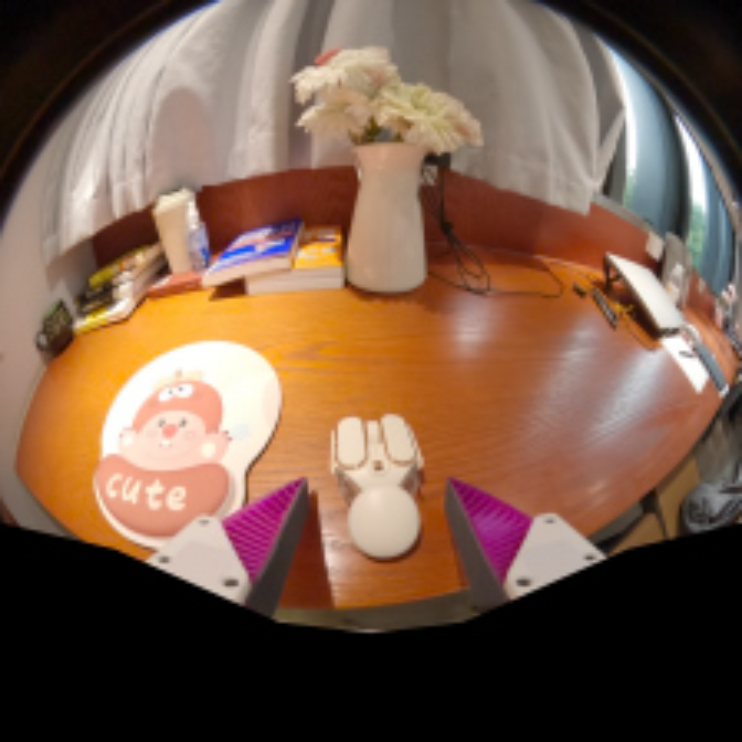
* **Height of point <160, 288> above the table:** 20 mm
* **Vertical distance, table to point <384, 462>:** 31 mm
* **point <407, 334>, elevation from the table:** 0 mm
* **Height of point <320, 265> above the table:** 39 mm
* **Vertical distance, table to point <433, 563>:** 0 mm
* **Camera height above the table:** 204 mm
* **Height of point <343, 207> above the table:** 83 mm
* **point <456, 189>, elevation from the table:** 135 mm
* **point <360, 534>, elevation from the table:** 26 mm
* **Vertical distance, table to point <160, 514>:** 19 mm
